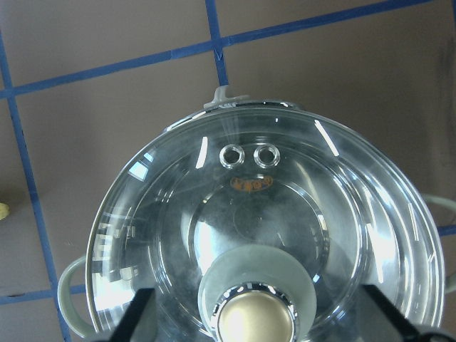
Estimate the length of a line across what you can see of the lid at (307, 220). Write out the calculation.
Real size: about 22.6 cm
Opposite edges: (94, 222), (432, 219)
Size in the image = sqrt((432 - 94)^2 + (222 - 219)^2) = 338 px
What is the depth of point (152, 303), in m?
0.137
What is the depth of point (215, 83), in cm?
35.1
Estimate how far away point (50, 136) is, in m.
0.373
